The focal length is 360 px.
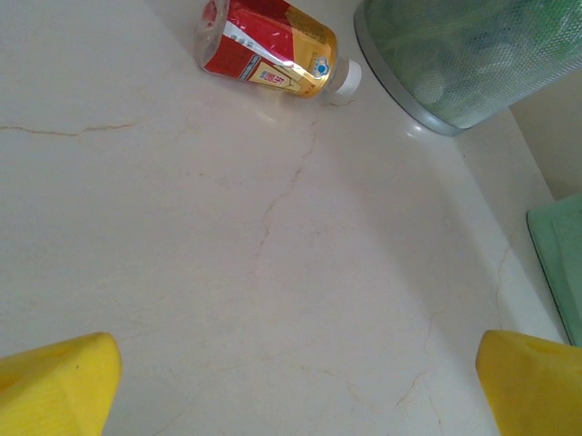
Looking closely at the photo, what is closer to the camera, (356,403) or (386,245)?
(356,403)

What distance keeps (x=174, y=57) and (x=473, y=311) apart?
33.4cm

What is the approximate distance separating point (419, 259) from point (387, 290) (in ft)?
0.19

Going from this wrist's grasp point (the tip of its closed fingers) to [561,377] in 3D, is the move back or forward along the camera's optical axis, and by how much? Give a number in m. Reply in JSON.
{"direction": "back", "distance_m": 0.028}

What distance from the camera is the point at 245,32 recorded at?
229 mm

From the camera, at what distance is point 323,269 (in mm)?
254

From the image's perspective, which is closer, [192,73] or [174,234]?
[174,234]

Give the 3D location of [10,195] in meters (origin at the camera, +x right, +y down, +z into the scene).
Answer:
(-0.133, -0.010, 0.167)

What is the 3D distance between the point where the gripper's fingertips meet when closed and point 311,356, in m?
0.14

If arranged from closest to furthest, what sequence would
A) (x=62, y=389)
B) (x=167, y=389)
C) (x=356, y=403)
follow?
(x=62, y=389), (x=167, y=389), (x=356, y=403)

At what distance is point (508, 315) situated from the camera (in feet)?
1.19

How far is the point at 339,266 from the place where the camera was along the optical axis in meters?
0.26

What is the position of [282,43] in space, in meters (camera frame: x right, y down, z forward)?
(-0.006, -0.120, 0.245)

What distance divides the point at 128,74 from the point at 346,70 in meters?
0.17

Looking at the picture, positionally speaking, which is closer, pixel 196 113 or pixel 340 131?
pixel 196 113

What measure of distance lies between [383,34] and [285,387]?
357mm

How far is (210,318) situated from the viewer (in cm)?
19.7

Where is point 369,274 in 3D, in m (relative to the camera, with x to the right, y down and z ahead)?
(0.060, 0.044, 0.277)

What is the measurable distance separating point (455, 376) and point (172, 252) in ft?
0.80

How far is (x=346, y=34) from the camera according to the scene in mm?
401

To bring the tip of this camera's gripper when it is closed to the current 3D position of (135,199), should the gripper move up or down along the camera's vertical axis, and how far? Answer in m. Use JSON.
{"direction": "up", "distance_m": 0.045}

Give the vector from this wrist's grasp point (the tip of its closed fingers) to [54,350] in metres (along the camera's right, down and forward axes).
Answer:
(-0.057, -0.004, -0.011)

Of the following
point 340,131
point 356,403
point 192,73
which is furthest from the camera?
point 340,131

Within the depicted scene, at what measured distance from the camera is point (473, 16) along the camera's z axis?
1.041ft

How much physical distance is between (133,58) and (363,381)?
0.26m

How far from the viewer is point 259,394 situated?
7.71 inches

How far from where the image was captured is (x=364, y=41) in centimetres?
39.9
